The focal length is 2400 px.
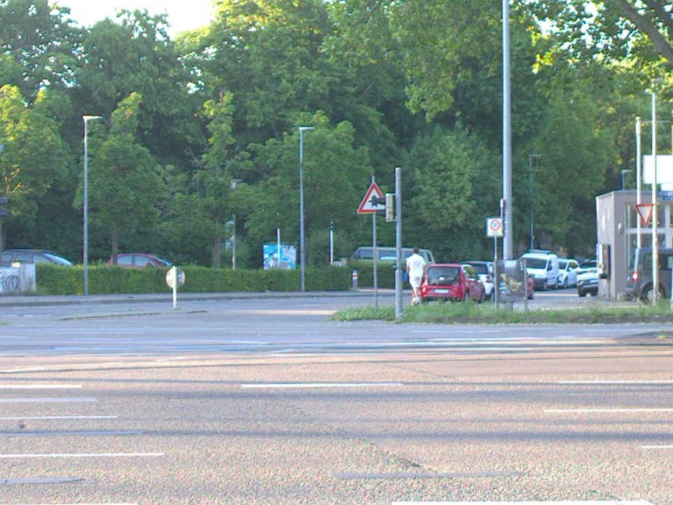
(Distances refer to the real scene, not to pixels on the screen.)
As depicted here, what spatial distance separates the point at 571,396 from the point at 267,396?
2716 mm

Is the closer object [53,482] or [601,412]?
[53,482]

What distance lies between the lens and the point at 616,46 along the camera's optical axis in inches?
2463

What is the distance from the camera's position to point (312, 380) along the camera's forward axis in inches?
899

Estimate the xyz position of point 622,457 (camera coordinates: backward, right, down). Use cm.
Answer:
(-1654, 197, 140)

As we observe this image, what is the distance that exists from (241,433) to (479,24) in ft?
137

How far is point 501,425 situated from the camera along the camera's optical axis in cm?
1882

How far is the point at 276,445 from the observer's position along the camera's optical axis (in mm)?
17194

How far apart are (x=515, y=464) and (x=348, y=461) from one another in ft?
3.70

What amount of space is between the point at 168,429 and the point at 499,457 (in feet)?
9.99

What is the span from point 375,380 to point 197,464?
7142 millimetres

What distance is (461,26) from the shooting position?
6117 cm

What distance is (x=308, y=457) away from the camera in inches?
647

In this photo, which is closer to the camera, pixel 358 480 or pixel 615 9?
pixel 358 480

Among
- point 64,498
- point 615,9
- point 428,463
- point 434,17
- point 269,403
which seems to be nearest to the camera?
point 64,498

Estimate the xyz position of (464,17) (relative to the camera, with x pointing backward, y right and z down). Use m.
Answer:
(-58.02, 3.08, -5.62)

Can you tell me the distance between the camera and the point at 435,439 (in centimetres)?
1761

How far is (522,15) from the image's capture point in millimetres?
54438

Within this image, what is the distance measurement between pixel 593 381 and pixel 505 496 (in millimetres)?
8690

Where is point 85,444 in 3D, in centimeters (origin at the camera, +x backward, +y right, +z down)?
(-1723, -180, 137)

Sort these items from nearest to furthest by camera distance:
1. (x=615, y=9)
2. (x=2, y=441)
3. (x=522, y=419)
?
(x=2, y=441)
(x=522, y=419)
(x=615, y=9)

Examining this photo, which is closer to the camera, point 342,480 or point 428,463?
point 342,480

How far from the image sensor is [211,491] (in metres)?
14.5
